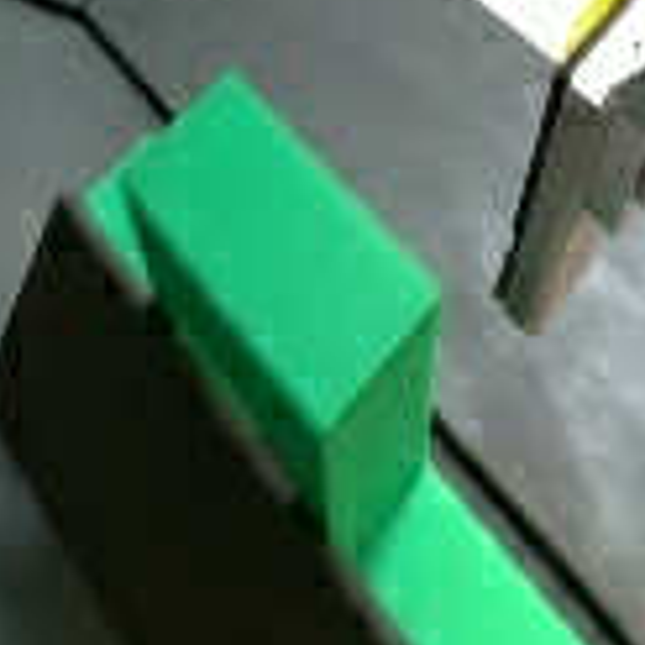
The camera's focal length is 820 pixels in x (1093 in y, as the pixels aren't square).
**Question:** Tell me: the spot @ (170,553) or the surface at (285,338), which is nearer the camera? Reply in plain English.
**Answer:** The closer one is the surface at (285,338).

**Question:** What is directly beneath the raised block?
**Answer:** A flat green strip

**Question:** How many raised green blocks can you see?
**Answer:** One

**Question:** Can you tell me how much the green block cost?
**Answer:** No, I can't tell its price from the photo.

